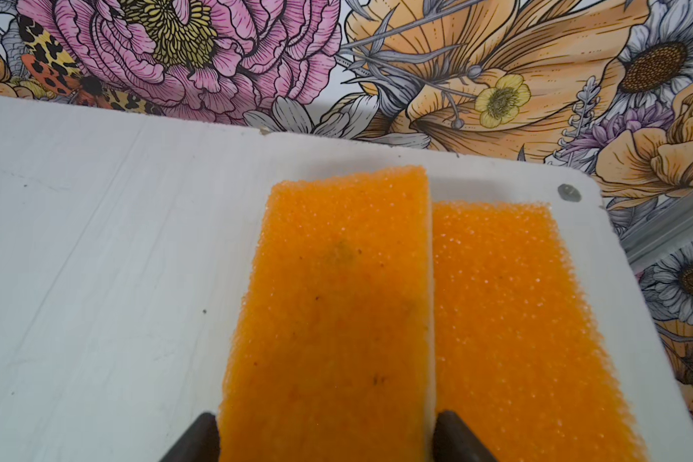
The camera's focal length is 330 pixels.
Query: At a constant speed, which of the corner screw seen at (569,192) or the orange sponge seen at (328,310) would the camera reach sooner if heading straight for it?
Result: the orange sponge
Query: Suppose wrapping paper unrolled sideways across the frame reached the corner screw seen at (569,192) first and the orange sponge seen at (328,310) second. Which edge, left or right, did it start at?
Result: right
Query: If you pan a magnifier downward starting at the photo's top edge, which of the corner screw seen at (569,192) or the orange sponge seen at (328,310) does it pass over first?
Result: the corner screw
Query: If a radar at the camera scanned the scene, which of the orange sponge seen at (328,310) or the corner screw seen at (569,192) would give the shorter echo delay?
Result: the orange sponge
Query: Which direction, right or left, would you tug the corner screw seen at (569,192) to get it nearer the middle of the image?
Result: left
